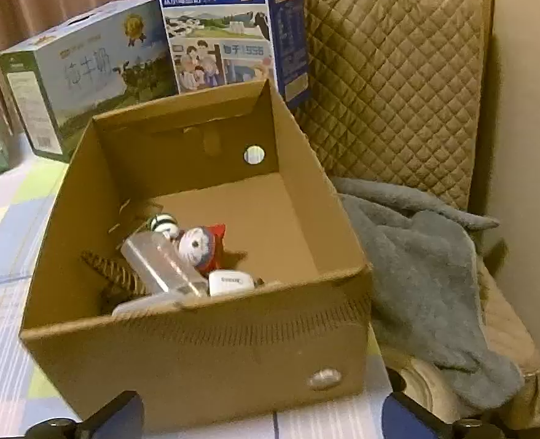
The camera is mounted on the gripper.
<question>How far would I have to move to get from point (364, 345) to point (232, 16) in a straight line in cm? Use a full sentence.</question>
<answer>A straight line from point (364, 345) to point (232, 16) would be 56 cm long.</answer>
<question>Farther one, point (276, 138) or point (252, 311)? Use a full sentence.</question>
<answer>Comparing point (276, 138) with point (252, 311), the object at greater depth is point (276, 138).</answer>
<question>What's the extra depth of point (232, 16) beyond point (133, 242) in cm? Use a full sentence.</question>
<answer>Measured from the camera, point (232, 16) sits behind point (133, 242) by 25 cm.</answer>
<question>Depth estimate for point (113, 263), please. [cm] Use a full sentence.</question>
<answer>The distance between the camera and point (113, 263) comes out to 40 cm.</answer>
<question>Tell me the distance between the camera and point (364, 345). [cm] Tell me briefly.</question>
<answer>From the lens, point (364, 345) is about 29 cm away.</answer>
